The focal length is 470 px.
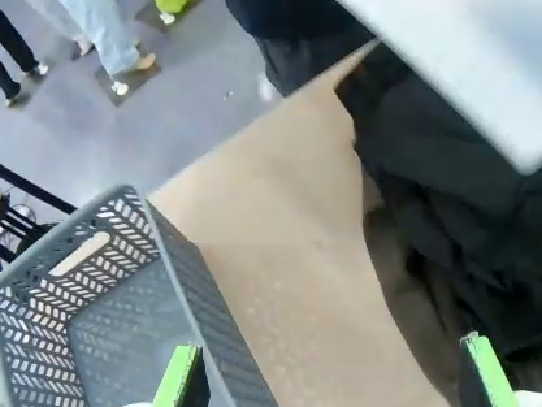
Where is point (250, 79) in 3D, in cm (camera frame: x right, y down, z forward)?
(-9.0, -50.1, 187.3)

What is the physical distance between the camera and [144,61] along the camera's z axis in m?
2.141

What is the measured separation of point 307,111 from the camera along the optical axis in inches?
21.84

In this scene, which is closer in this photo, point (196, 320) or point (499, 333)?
point (499, 333)

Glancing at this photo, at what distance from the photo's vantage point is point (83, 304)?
530mm

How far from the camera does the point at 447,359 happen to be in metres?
0.369

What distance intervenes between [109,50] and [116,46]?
0.034m

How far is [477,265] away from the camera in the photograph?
1.027 ft

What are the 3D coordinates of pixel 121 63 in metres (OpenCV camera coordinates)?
(-0.705, -0.645, 2.053)

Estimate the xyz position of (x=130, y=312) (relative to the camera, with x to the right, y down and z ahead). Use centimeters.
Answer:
(-16.1, 12.3, 51.1)

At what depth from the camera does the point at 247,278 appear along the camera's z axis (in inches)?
19.11

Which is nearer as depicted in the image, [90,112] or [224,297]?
[224,297]

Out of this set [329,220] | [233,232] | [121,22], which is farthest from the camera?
[121,22]

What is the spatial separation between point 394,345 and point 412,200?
0.456ft

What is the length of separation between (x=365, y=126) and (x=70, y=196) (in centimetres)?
183.0

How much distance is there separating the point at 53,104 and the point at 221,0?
3.456 feet

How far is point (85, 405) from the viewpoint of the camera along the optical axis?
469mm

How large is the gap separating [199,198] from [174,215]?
0.120 feet

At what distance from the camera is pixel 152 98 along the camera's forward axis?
2.040 m

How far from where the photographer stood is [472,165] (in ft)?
0.981

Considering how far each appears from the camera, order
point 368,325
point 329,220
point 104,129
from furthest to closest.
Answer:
point 104,129 → point 329,220 → point 368,325

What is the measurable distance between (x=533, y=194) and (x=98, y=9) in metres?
1.922

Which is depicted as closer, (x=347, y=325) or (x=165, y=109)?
(x=347, y=325)
